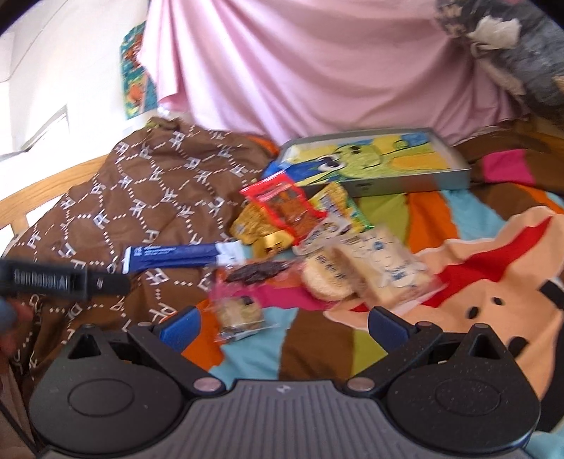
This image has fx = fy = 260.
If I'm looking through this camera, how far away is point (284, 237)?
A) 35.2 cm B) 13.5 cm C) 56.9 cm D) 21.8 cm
A

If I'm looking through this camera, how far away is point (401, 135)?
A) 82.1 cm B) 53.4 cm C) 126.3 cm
B

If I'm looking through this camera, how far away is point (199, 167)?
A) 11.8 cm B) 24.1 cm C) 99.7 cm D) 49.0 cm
D

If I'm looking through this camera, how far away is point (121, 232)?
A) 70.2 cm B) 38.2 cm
B

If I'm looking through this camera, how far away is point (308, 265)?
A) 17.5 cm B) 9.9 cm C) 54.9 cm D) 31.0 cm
D

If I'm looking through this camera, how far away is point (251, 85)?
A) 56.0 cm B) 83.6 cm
A

